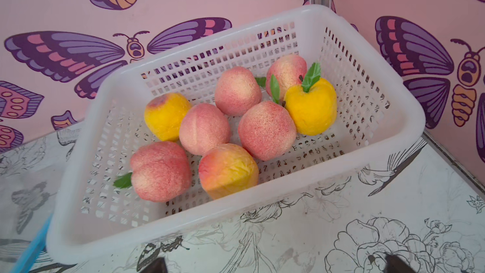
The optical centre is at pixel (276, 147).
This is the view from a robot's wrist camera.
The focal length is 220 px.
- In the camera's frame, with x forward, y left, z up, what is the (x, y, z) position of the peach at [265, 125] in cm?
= (25.6, 1.0, 2.0)
